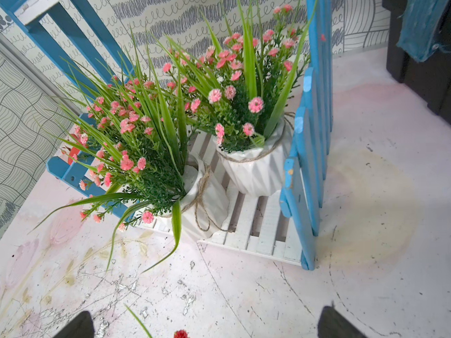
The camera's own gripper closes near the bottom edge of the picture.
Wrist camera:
**What side-to-side motion aligns the claw with the white ribbed pot at (197,225), in metres?**
left 0.007

**Report the distance the white ribbed pot at (197,225) lies ahead of the fingertips along the gripper's heading. Use metres. Number only.**
0.148

